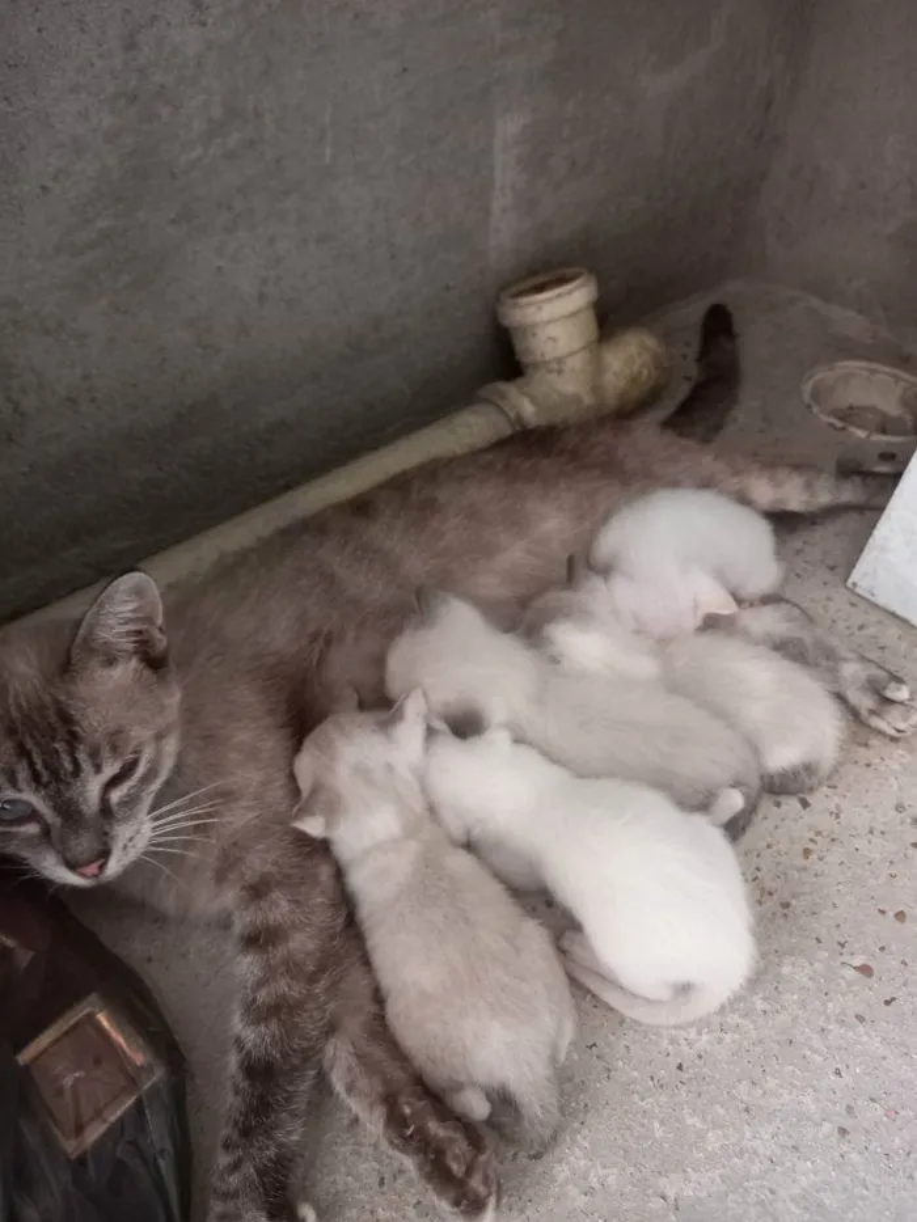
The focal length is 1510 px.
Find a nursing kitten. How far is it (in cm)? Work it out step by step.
Pixel: (439, 926)
Endpoints: (333, 718), (549, 1142)
Apparent size = √((549 - 333)² + (1142 - 718)²) = 476 px
Real size ≈ 16.8 cm
Depth = focal length · real size / apparent size = 1510 · 16.8 / 476 = 53.3 cm
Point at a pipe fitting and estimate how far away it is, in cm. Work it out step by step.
Pixel: (571, 352)
Endpoints: (497, 311), (651, 396)
Apparent size = √((651 - 497)² + (396 - 311)²) = 176 px
Real size ≈ 8.7 cm
Depth = focal length · real size / apparent size = 1510 · 8.7 / 176 = 74.6 cm
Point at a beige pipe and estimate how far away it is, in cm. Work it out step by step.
Pixel: (477, 426)
Endpoints: (32, 614), (645, 332)
Apparent size = √((645 - 32)² + (614 - 332)²) = 675 px
Real size ≈ 32.7 cm
Depth = focal length · real size / apparent size = 1510 · 32.7 / 675 = 73.2 cm
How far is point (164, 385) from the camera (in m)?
0.652
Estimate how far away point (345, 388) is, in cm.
72.3
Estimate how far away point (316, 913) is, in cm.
56.9
